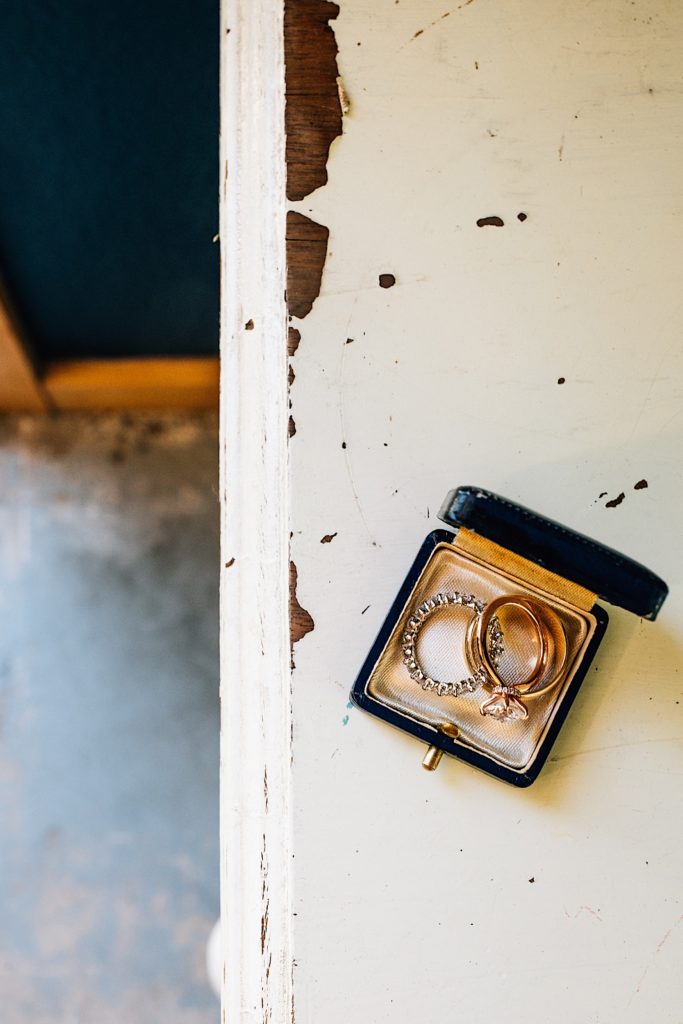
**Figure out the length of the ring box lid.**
about 4.6 centimeters

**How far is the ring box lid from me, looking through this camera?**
about 22.4 centimeters

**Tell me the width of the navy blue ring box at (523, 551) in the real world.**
about 4.0 centimeters

